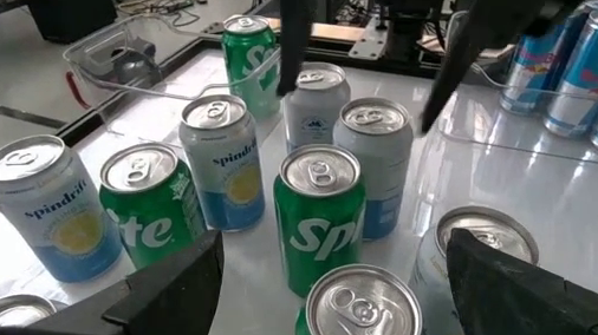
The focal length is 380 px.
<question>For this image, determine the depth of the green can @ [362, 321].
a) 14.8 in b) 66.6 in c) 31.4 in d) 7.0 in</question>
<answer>d</answer>
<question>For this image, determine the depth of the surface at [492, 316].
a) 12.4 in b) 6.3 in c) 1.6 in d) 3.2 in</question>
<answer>d</answer>
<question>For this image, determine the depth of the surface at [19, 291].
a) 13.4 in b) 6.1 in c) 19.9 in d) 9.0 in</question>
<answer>a</answer>
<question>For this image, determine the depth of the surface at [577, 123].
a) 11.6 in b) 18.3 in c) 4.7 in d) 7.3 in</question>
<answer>b</answer>
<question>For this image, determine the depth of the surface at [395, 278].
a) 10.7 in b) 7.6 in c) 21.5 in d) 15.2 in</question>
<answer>b</answer>
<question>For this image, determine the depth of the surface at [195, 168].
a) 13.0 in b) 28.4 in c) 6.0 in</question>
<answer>a</answer>
